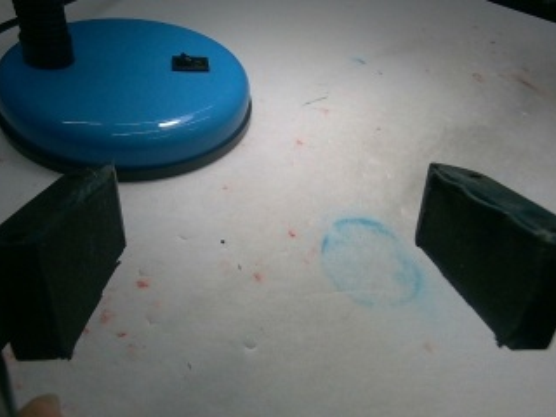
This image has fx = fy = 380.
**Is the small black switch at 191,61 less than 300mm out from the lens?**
Yes

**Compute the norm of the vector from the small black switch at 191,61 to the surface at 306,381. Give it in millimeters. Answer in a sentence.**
The distance from the small black switch at 191,61 to the surface at 306,381 is 180mm.

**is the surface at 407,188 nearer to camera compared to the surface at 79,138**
No

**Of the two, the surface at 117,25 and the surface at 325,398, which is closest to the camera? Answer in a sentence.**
Between the surface at 325,398 and the surface at 117,25, the nearer to the camera turns out to be the surface at 325,398.

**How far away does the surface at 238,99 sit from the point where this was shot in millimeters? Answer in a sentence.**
Relative to the camera, the surface at 238,99 sits at a depth of 211mm.

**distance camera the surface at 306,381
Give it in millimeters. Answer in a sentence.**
The z-distance from the camera to the surface at 306,381 is 131mm.

